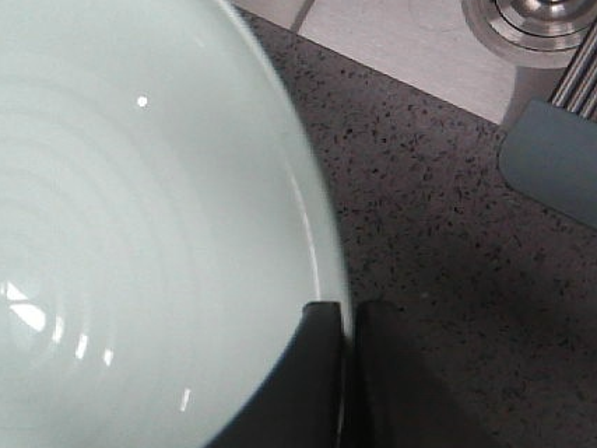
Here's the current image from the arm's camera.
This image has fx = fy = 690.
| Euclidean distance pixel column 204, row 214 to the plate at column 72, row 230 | 1.2 in |
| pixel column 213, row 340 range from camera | 5.5 in |
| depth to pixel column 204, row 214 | 5.5 in |
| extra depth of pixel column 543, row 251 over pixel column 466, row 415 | 6.1 in |
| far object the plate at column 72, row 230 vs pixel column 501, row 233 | pixel column 501, row 233 |
